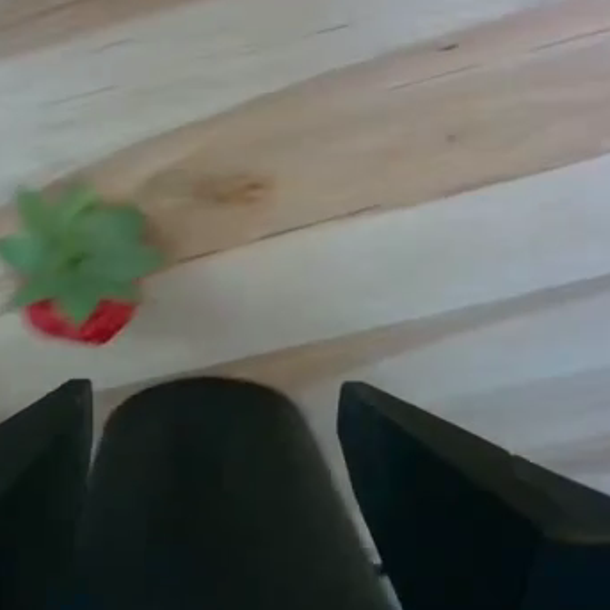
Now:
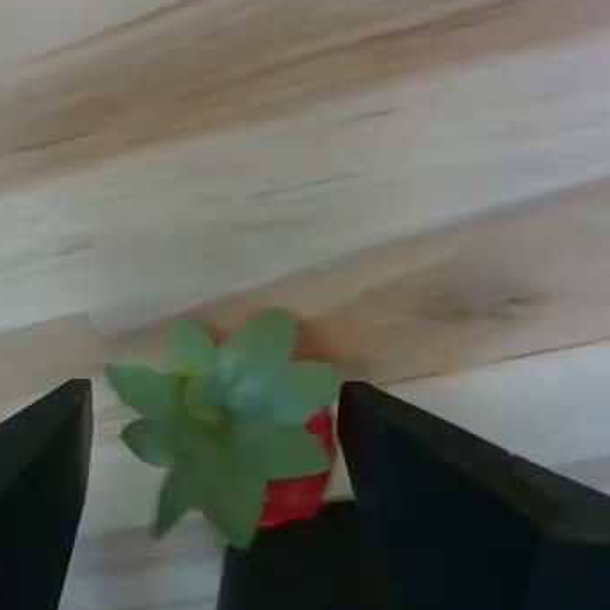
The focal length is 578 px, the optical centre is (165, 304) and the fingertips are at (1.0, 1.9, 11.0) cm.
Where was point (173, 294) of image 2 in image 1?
[15, 179]
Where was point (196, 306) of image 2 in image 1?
[33, 189]
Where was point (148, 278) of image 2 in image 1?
out of view
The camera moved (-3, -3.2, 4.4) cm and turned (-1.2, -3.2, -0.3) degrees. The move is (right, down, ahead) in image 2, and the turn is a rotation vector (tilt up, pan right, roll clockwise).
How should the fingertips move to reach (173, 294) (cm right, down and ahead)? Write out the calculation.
Match in image 1: (15, 179)
Lens distortion: small
Without the rotation = (15, 179) rotated by (1.2, 3.2, 0.3) degrees = (49, 167)
Shift in y = 167 - 294 = -127 px
Pixels from centre = 167 - 304 = -137 px
Depth = (focal length * move down - pixels from centre * move ahead) / shift = (578 * (-3.2) - (-137) * 4.4) / (-127) = (-1849.6 - (-602.8)) / (-127) = -1246.8 / (-127) = 9.8 cm
Right of the camera = (x - centre x) * depth / focal length = (173 - 165) * 9.8 / 578 = 0.1 cm
Down from the camera = (y - centre y) * depth / focal length = (294 - 304) * 9.8 / 578 = -0.2 cm
Offset = (right, down, depth) - fingertips = (0.1, -0.2, 9.8) - (1.0, 1.9, 11.0) = (-0.9, -2.1, -1.2) cm
Is that point where the fingertips would close? no
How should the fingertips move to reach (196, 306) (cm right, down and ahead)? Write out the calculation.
Match in image 1: (33, 189)
Lens distortion: small
Without the rotation = (33, 189) rotated by (1.2, 3.2, 0.3) degrees = (67, 177)
Shift in x = 67 - 196 = -129 px
Pixels from centre = 67 - 165 = -98 px
Depth = (focal length * move right - pixels from centre * move ahead) / shift = (578 * (-3) - (-98) * 4.4) / (-129) = (-1734 - (-431.2)) / (-129) = -1302.8 / (-129) = 10.1 cm
Right of the camera = (x - centre x) * depth / focal length = (196 - 165) * 10.1 / 578 = 0.5 cm
Down from the camera = (y - centre y) * depth / focal length = (306 - 304) * 10.1 / 578 = 0.0 cm
Offset = (right, down, depth) - fingertips = (0.5, 0.0, 10.1) - (1.0, 1.9, 11.0) = (-0.5, -1.9, -0.9) cm
Is that point where the fingertips would close? no
